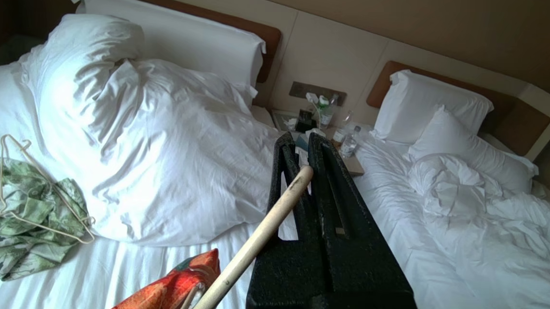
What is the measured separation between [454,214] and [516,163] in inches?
34.70

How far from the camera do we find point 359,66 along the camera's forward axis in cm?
174.6

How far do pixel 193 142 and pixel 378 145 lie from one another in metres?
1.224

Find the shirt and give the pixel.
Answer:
[175,289]

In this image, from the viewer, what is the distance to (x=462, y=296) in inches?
42.31

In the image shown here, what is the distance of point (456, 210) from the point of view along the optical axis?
1302mm

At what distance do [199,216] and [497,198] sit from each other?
4.526ft

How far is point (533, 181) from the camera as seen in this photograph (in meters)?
1.934

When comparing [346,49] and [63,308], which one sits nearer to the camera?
[63,308]

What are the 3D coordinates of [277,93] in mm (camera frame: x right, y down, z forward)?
(11, -342, 1763)

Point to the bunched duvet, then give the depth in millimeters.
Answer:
(155,144), 832 millimeters

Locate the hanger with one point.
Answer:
(53, 229)

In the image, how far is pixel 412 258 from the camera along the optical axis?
122.3 centimetres

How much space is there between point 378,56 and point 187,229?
139.8 centimetres

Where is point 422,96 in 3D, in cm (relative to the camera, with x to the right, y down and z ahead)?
(84.3, -32.9, 177.1)

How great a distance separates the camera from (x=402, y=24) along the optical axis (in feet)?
5.416

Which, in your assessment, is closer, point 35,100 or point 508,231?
point 35,100

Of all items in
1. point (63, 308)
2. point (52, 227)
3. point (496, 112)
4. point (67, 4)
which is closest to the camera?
point (63, 308)

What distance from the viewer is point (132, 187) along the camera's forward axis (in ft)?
2.703

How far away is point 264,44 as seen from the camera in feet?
4.556
